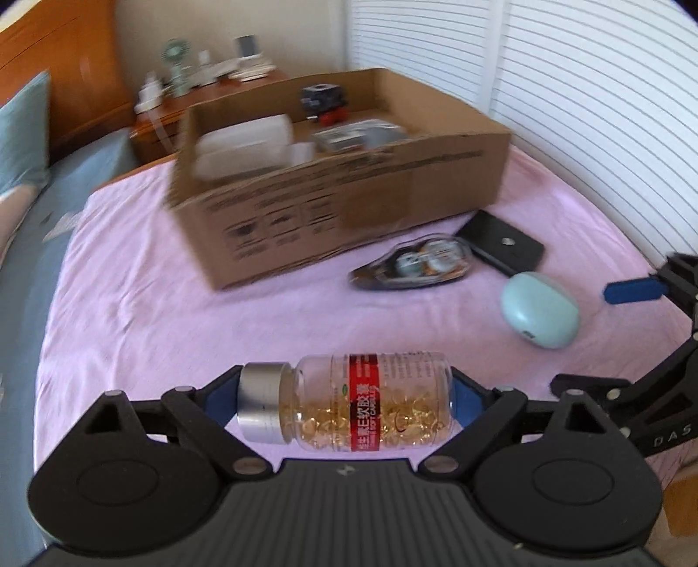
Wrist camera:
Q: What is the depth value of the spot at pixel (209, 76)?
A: Around 806 mm.
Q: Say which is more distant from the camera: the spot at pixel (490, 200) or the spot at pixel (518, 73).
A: The spot at pixel (518, 73).
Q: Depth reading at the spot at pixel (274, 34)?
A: Around 897 mm.
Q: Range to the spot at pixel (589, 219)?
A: Around 252 mm.
